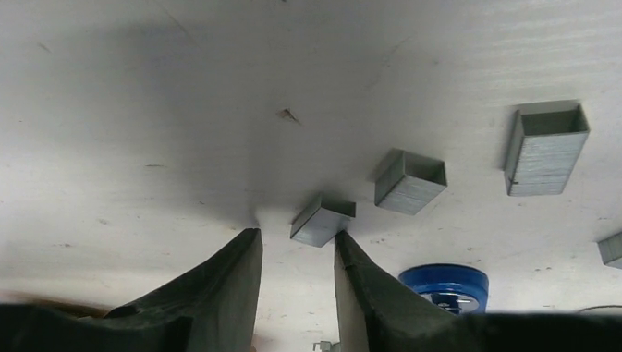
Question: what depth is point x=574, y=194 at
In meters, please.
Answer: roughly 0.111 m

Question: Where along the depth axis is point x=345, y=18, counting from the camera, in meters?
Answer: roughly 0.075 m

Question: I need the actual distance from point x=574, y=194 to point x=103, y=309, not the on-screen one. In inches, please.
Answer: roughly 11.9 in

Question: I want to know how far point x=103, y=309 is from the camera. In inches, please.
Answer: roughly 11.3 in

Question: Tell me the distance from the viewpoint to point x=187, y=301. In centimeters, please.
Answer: roughly 7.9 cm

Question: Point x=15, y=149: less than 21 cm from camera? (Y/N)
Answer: Y

